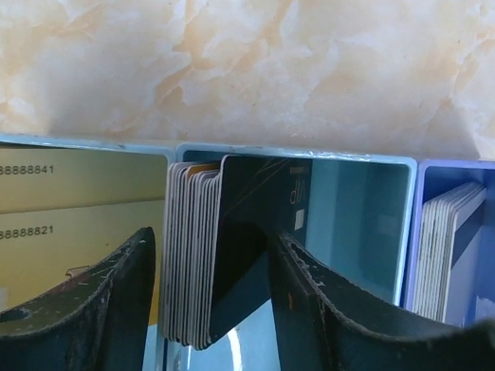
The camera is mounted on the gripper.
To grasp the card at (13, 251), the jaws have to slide left.
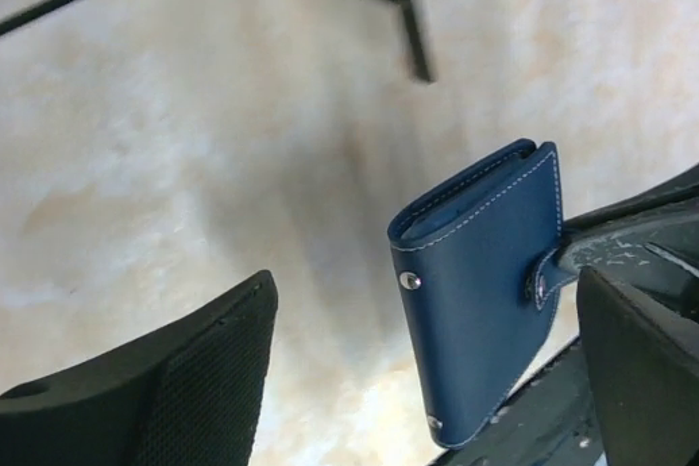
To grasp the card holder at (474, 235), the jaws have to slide right.
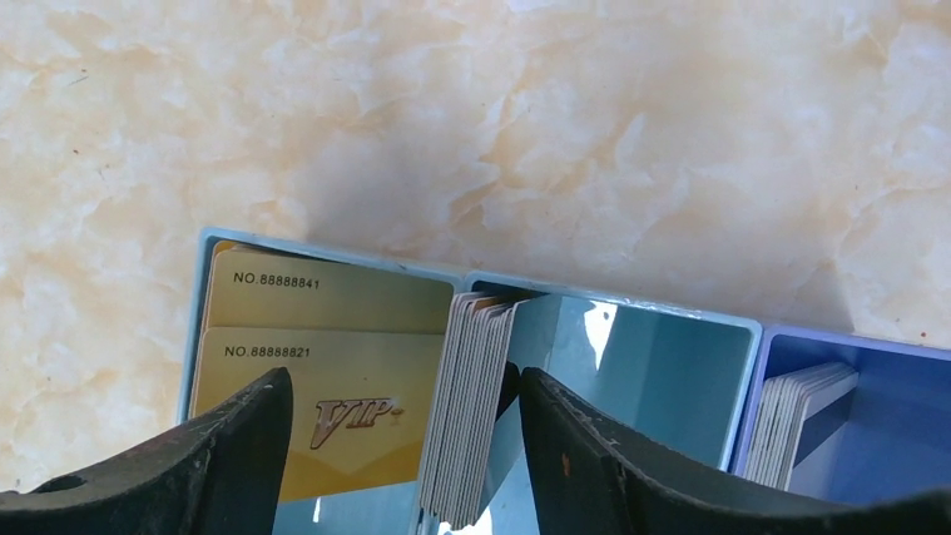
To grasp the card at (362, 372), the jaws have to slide left.
